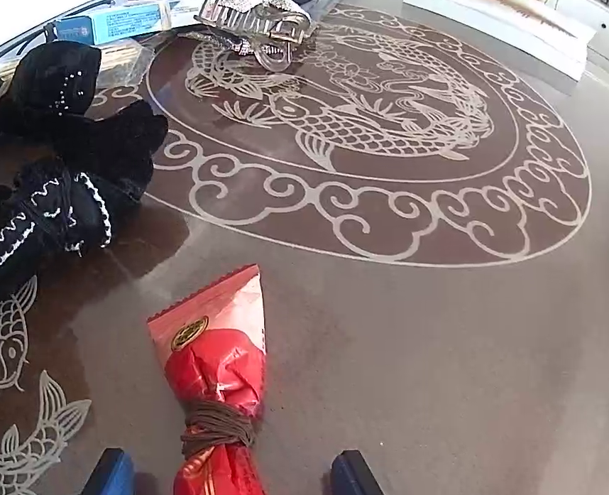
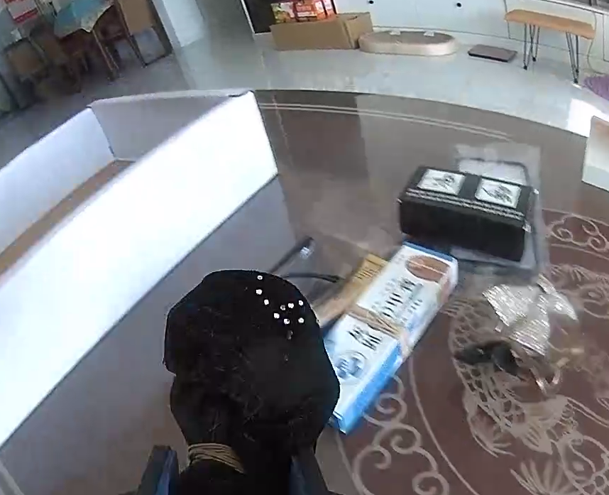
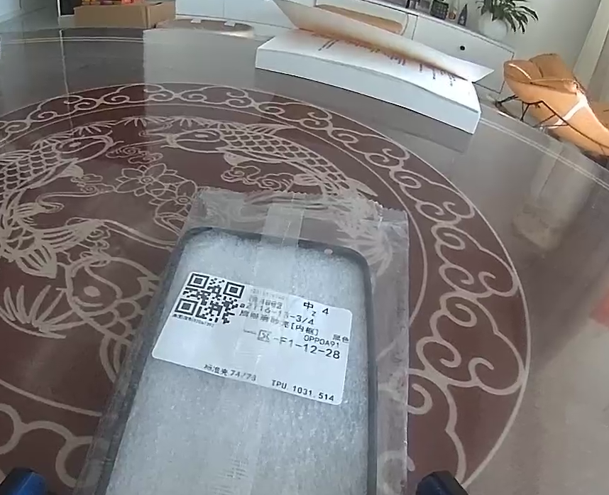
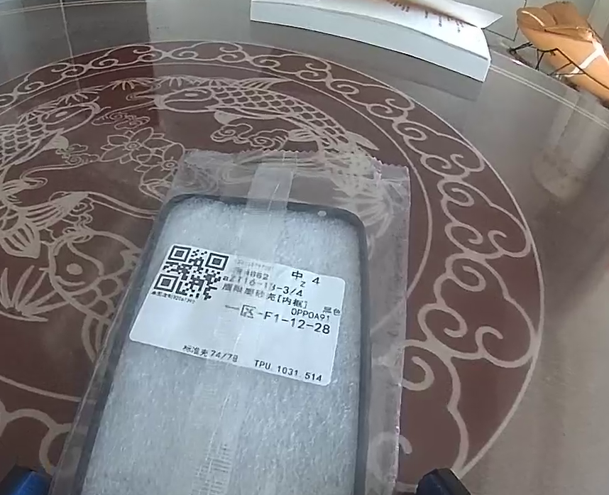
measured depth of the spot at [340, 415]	11.1 centimeters
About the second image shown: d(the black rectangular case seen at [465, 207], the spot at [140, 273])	26.6 centimeters
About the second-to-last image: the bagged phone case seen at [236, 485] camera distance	9.8 centimeters
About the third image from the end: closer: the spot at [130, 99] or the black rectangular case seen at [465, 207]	the black rectangular case seen at [465, 207]
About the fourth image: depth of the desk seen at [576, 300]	17.3 centimeters
